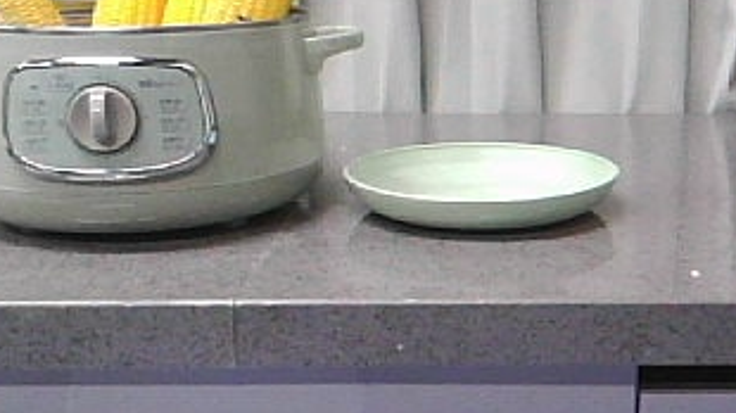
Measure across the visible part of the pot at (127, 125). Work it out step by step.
Physical size ≈ 12.1 cm
Opposite edges: (127, 29), (127, 231)
Size in pixels = 231 − 29 = 202 px
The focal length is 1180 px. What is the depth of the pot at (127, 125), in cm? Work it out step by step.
Depth = focal length × physical size / size in pixels = 1180 × 12.1 / 202 = 70.7 cm
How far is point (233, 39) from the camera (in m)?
0.725
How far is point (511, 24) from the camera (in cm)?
121.1
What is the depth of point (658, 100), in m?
1.252
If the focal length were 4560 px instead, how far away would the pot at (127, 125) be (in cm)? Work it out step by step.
Depth = focal length × physical size / size in pixels = 4560 × 12.1 / 202 = 273.1 cm
